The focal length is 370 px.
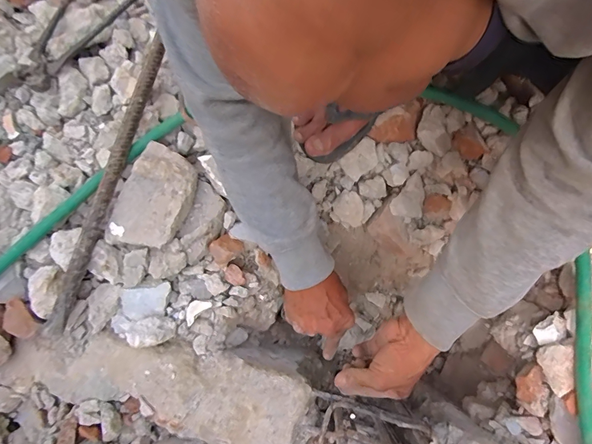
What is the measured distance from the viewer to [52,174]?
0.554m

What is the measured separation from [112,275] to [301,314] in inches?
10.47

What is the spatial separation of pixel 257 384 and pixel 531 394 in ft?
1.213

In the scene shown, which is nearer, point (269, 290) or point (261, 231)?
point (261, 231)

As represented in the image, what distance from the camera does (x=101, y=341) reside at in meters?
0.514

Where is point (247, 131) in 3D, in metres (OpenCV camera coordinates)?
(-0.048, -0.089, 0.372)

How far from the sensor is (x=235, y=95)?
353 mm

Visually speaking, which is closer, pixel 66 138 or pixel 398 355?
pixel 398 355

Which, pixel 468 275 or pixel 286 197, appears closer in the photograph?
pixel 468 275

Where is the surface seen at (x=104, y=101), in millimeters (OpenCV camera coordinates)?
(-298, -187, 593)

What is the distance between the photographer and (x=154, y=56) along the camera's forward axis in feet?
1.801

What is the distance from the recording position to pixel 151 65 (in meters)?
0.546

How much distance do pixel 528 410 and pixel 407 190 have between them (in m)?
0.349

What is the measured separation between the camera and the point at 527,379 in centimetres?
49.6

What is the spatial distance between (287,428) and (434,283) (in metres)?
0.269

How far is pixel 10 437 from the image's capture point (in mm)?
499

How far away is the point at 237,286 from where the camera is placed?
542 mm

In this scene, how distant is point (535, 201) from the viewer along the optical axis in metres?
0.337

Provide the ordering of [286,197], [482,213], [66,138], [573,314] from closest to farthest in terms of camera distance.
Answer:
[482,213], [286,197], [573,314], [66,138]

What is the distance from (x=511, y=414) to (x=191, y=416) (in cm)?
43.4

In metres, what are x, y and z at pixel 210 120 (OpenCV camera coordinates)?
(-0.081, -0.095, 0.359)

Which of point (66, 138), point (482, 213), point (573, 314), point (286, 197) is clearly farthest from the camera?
point (66, 138)

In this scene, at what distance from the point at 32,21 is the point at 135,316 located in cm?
53.3
